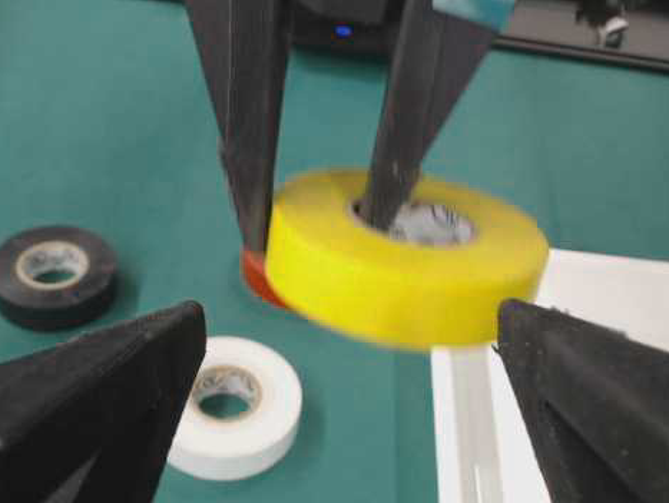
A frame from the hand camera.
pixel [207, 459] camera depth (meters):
0.425
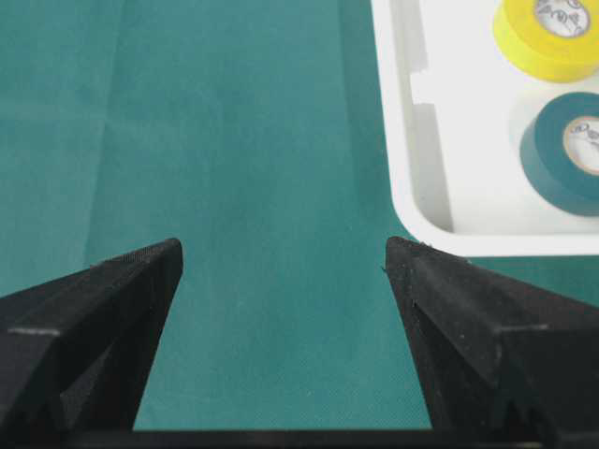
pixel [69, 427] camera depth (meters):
0.113
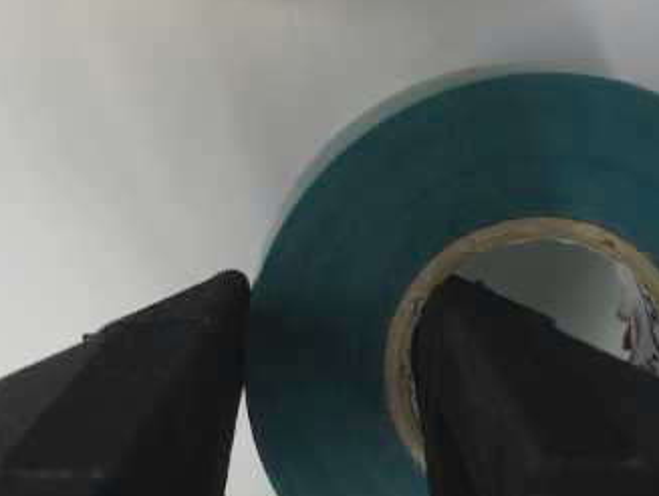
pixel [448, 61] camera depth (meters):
0.186
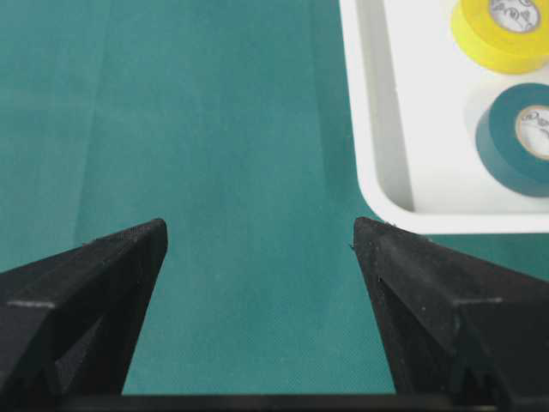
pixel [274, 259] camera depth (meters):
0.312
